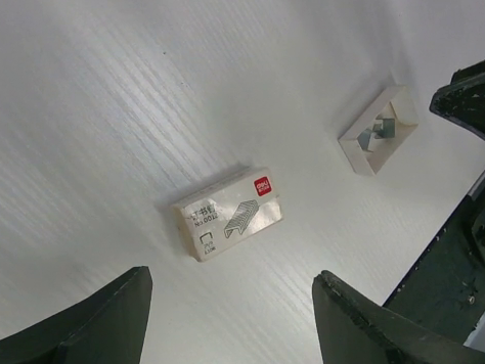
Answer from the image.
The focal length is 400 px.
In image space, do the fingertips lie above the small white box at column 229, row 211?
No.
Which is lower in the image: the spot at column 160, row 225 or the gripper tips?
In the image, the gripper tips appear lower than the spot at column 160, row 225.
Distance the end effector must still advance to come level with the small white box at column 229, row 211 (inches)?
I'd say 2.1 inches.
